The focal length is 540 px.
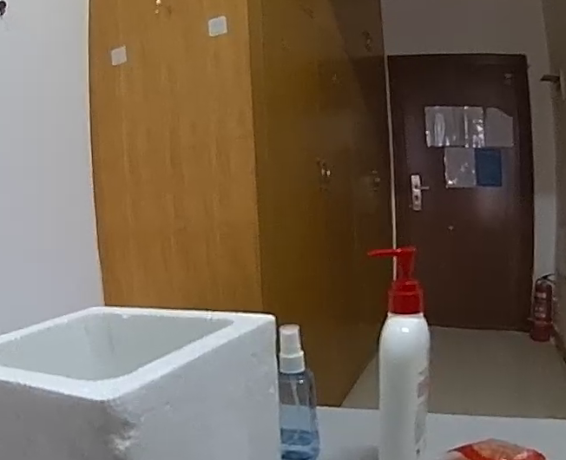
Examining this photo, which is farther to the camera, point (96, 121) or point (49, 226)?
point (96, 121)

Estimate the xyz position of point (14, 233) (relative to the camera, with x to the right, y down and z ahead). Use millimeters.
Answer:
(-758, -23, 1383)

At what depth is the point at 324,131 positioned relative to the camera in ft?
7.31

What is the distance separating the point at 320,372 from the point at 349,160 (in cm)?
108.2

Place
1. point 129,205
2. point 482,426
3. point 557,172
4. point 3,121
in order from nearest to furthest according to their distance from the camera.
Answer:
point 482,426
point 3,121
point 129,205
point 557,172

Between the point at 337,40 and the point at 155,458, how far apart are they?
8.234 feet

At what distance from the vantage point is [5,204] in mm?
1354

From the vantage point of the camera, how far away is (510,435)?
1.575 ft

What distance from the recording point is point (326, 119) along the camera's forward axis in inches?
88.91

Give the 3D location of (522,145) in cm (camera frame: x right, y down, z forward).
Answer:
(170.8, -68.4, 356.7)

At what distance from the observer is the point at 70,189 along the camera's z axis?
1615mm

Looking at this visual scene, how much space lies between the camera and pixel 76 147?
164.5 centimetres

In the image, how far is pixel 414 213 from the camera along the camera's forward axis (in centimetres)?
387.5

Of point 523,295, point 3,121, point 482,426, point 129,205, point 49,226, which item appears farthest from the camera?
point 523,295

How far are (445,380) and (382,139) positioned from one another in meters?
1.74

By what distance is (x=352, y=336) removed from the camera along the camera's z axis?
265.8 cm

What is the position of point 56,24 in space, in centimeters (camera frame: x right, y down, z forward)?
(-71.3, -70.7, 154.1)

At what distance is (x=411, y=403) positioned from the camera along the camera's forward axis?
1.298ft

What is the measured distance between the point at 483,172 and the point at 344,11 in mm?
1665

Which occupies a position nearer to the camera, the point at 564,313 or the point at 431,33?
the point at 564,313

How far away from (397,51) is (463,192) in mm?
1172

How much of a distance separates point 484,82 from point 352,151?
1.59 metres

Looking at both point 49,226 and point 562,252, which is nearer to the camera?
point 49,226
